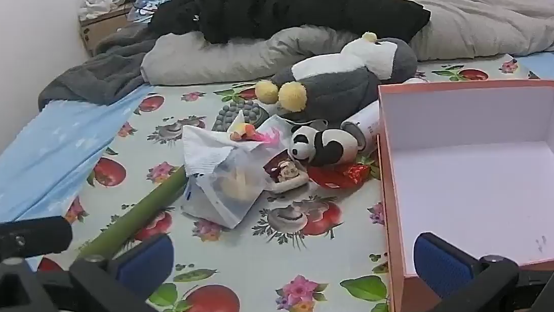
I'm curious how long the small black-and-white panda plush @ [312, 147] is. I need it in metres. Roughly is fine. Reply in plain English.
The real-world length of the small black-and-white panda plush @ [312, 147] comes to approximately 0.10 m.

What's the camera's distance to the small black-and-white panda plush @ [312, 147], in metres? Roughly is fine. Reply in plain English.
The depth of the small black-and-white panda plush @ [312, 147] is 0.57 m.

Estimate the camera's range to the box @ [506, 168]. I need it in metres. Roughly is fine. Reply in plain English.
The estimated depth of the box @ [506, 168] from the camera is 0.52 m.

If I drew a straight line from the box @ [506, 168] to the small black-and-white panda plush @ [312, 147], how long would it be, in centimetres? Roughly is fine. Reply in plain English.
The small black-and-white panda plush @ [312, 147] lies at a distance from the box @ [506, 168] of about 31 cm.

